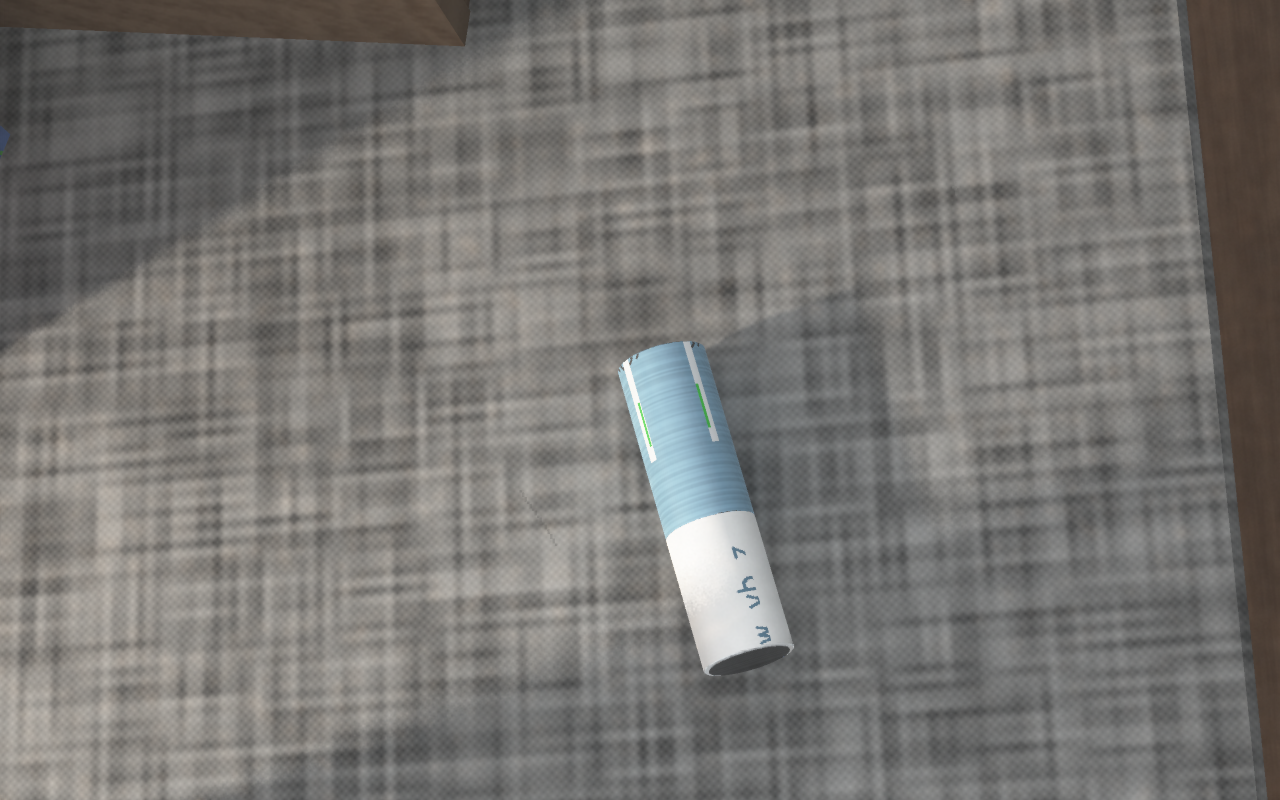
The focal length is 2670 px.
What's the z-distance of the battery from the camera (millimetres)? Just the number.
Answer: 522
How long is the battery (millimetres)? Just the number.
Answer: 67
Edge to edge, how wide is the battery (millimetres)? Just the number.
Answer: 18
